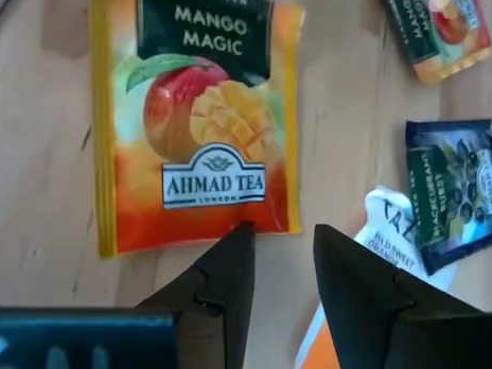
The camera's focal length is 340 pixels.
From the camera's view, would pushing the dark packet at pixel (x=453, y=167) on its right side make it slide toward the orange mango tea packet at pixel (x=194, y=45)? yes
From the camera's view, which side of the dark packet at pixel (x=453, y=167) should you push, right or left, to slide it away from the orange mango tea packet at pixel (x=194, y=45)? left
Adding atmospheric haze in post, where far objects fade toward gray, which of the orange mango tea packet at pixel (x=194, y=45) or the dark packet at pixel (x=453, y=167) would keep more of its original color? the orange mango tea packet
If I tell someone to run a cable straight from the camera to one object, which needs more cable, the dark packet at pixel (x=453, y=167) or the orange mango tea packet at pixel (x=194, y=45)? the dark packet
